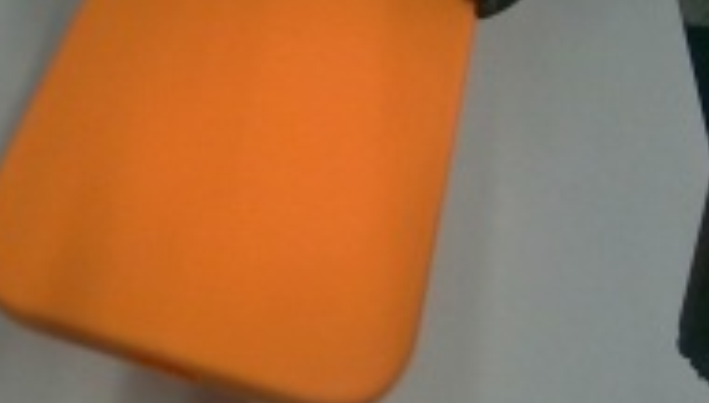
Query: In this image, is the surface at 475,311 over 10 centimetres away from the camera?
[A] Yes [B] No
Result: A
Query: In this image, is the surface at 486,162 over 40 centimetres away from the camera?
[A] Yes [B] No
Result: B
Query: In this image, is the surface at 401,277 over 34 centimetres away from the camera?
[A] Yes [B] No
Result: B
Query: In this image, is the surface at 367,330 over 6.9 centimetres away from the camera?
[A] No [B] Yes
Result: B
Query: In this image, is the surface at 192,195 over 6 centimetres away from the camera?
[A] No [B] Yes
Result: B
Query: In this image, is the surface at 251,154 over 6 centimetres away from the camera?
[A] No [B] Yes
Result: B
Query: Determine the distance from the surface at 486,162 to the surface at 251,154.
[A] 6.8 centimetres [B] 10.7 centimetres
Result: B
